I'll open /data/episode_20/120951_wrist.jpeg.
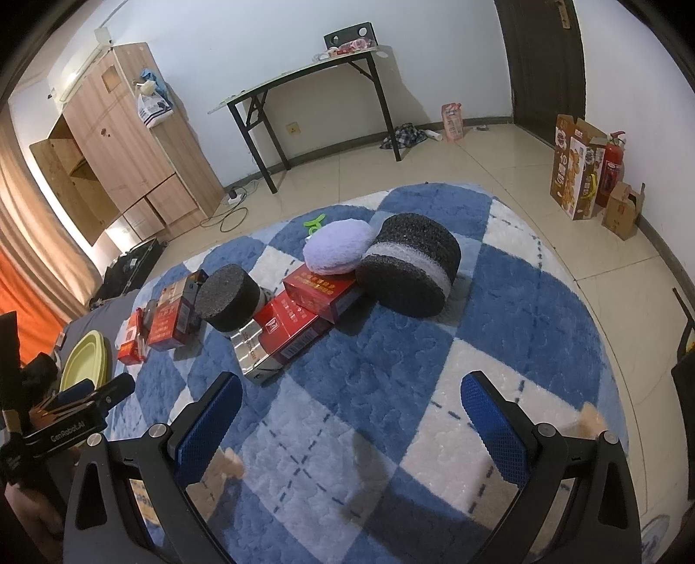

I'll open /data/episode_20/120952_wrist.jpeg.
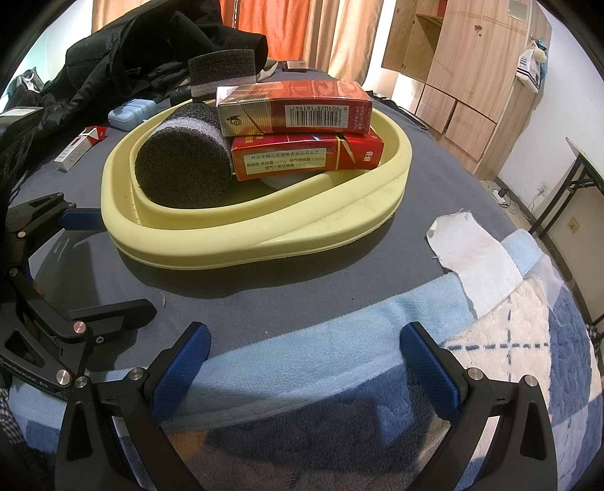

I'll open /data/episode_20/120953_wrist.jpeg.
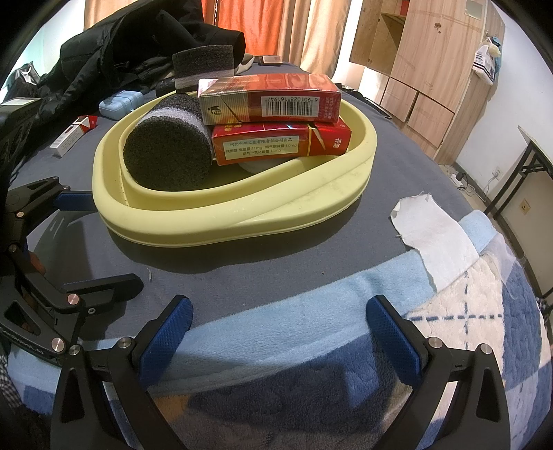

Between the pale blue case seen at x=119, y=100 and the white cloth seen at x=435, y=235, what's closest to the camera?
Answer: white cloth
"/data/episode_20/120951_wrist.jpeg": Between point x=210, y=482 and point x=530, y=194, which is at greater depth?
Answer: point x=530, y=194
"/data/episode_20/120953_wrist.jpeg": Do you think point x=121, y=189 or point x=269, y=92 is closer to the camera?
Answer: point x=269, y=92
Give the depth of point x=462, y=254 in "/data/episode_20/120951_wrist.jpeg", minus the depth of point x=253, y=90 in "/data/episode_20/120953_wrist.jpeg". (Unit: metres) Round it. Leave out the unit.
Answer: 0.13
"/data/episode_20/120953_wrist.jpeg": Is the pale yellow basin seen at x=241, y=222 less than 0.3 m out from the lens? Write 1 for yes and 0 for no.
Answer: 1
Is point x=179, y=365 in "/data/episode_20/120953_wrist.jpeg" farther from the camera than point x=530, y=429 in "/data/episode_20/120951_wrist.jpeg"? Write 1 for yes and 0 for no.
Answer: 1
